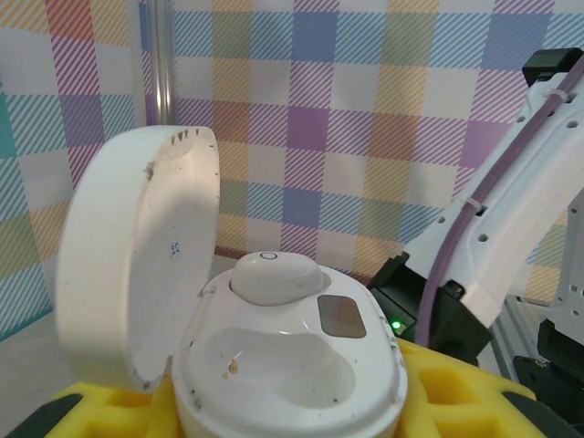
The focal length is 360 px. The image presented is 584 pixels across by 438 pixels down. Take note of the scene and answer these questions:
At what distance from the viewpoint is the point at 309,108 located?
74.2cm

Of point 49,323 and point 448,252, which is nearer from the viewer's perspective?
point 448,252

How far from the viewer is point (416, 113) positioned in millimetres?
686

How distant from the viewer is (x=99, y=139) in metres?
0.679

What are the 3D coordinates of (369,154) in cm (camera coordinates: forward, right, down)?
(73.6, 16.9, -13.5)

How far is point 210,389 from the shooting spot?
0.056 metres

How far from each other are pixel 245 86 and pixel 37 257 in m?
0.509

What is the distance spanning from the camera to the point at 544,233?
235 mm

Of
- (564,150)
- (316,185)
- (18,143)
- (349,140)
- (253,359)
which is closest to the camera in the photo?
(253,359)

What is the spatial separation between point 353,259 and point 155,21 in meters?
0.665

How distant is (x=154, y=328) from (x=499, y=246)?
8.62 inches

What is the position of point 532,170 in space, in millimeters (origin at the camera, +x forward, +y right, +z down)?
(228, 158, -32)

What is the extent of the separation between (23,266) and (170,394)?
2.102 ft

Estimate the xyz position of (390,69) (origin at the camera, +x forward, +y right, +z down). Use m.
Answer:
(0.675, 0.196, -0.285)

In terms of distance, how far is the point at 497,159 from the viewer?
248 millimetres

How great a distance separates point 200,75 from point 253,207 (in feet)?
1.042

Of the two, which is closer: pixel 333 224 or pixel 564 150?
pixel 564 150

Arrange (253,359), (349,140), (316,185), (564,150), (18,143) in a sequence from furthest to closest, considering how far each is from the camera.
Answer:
1. (316,185)
2. (349,140)
3. (18,143)
4. (564,150)
5. (253,359)

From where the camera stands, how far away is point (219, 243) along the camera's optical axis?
0.910 metres

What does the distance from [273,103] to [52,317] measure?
1.867ft

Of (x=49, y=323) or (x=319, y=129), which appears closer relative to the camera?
(x=49, y=323)

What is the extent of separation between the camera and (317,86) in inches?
28.49

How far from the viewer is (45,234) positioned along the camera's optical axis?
1.948 ft
